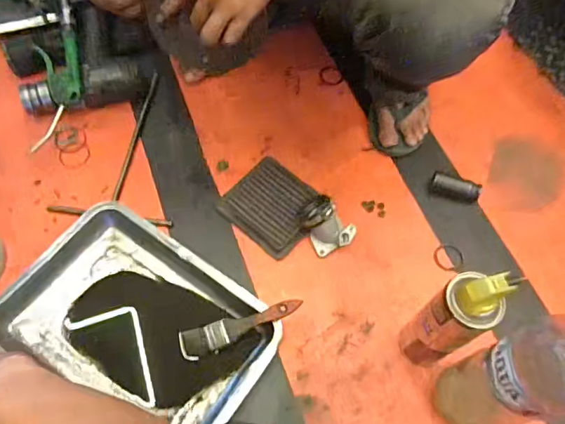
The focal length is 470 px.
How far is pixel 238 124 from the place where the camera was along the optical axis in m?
0.869

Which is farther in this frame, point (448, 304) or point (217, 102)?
point (217, 102)

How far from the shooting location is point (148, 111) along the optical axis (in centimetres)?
85.1

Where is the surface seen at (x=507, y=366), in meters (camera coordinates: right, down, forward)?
(0.215, 0.147, 0.452)

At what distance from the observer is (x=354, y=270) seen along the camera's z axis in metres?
0.734

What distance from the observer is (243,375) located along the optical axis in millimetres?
627

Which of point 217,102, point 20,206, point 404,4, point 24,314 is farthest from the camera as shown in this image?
point 217,102

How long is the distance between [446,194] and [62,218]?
0.625 metres

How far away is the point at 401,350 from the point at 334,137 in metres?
0.384

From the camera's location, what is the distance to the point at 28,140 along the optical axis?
0.814 metres

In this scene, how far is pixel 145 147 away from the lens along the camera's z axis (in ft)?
2.691

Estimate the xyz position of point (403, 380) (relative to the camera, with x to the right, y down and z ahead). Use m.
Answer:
(0.168, 0.233, 0.654)

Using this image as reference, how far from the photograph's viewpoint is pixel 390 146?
82.4 centimetres

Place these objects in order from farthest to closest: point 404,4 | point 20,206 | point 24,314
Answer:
point 20,206
point 24,314
point 404,4

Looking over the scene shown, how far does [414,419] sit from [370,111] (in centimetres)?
51.0

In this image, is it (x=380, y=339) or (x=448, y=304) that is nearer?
(x=448, y=304)

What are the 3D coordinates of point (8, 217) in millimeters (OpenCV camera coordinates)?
(-431, 9, 743)

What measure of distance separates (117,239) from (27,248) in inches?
5.46

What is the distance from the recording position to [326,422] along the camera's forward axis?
24.55 inches

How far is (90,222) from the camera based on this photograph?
71.5 cm

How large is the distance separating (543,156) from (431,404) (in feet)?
1.601

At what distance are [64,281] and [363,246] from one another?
459mm

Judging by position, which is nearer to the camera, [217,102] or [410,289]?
[410,289]
